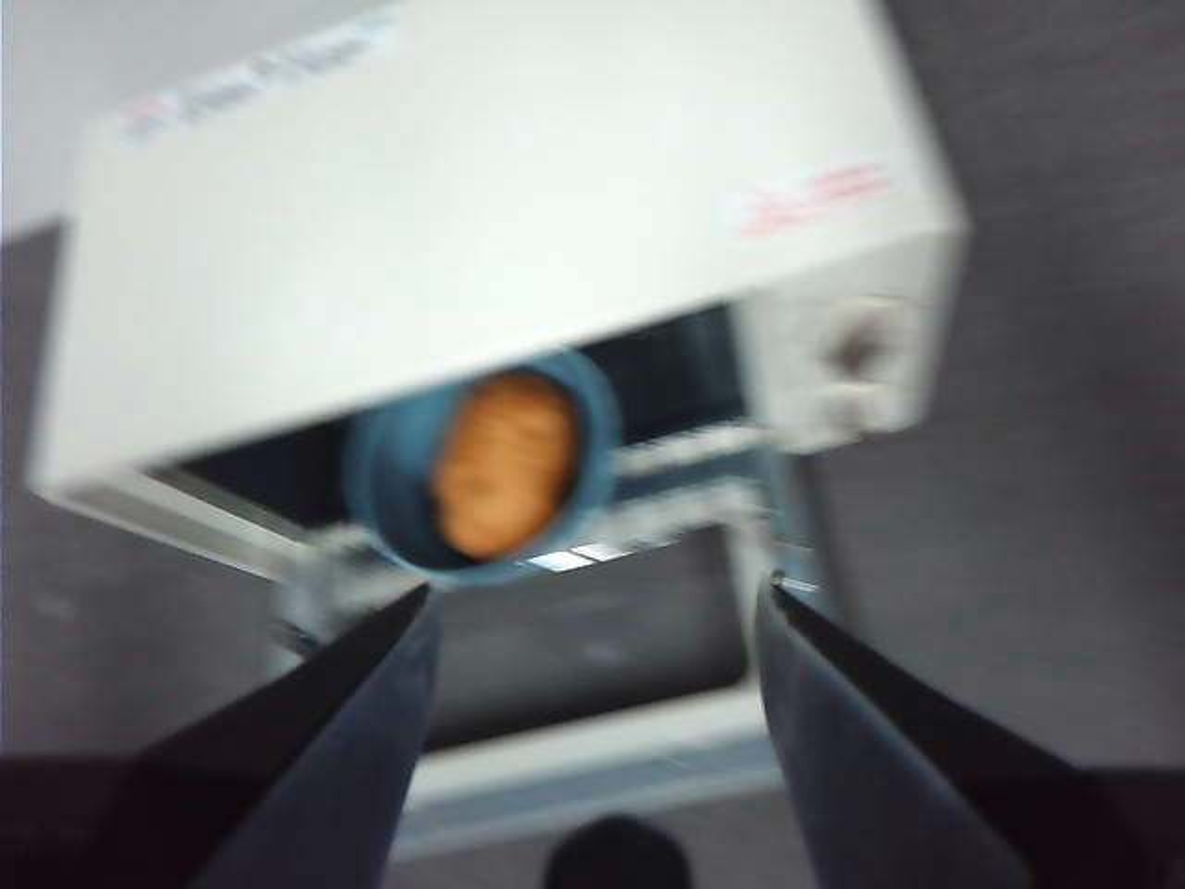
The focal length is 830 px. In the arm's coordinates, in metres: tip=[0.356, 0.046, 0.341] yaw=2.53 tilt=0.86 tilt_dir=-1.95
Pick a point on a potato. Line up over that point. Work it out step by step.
Potato: at (502, 462)
Spot straight below the gripper: (759, 771)
Gap right in the image ≈ -0.093 m
Gap up in the image ≈ 0.117 m
Image right, in the arm's axes = (cos(yaw), sin(yaw)) = (cos(2.53), sin(2.53)) = (-0.819, 0.574)
Image up, in the arm's axes = (-sin(yaw), cos(yaw)) = (-0.574, -0.819)
Move = gap right · image right + gap up · image up = -0.093 · (-0.819, 0.574) + 0.117 · (-0.574, -0.819) = (0.009, -0.149) m
New position = tip + move = (0.356, 0.046) + (0.009, -0.149) = (0.365, -0.103) m
Distance to move = √(0.009² + (-0.149)²) = 0.149 m
Lined up already (within 0.02 m)? 0.149 ≥ 0.02, so no
